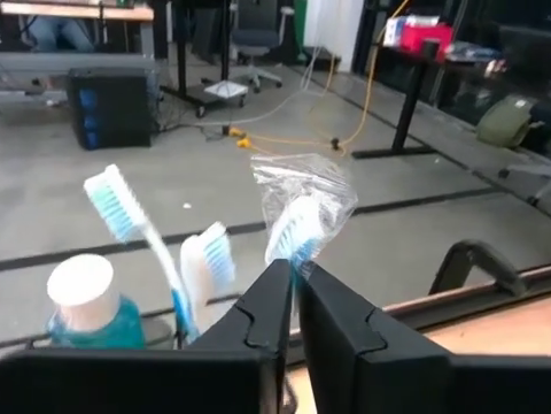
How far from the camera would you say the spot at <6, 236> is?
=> around 1.62 m
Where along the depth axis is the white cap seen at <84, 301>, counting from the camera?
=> around 0.13 m
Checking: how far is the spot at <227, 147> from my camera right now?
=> around 2.69 m
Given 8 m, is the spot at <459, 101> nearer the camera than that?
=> yes
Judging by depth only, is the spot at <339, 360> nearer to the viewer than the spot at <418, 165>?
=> yes
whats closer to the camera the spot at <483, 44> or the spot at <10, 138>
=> the spot at <10, 138>
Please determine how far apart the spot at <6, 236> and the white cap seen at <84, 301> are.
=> around 1.89 m
